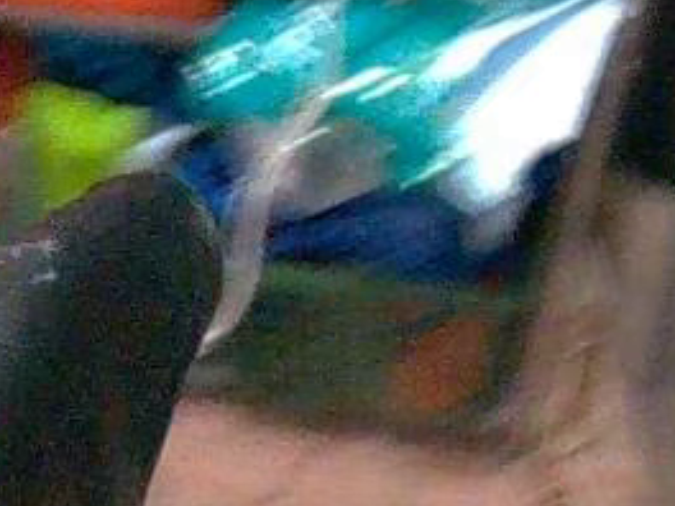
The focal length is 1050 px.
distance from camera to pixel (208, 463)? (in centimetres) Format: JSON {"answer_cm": 95.5}
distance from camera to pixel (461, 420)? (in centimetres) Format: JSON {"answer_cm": 90.2}
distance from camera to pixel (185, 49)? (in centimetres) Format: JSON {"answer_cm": 75.3}
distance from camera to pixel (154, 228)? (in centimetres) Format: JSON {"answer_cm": 9.2}
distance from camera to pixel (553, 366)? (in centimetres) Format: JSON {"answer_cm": 83.6}
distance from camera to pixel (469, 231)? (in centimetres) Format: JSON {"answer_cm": 79.6}
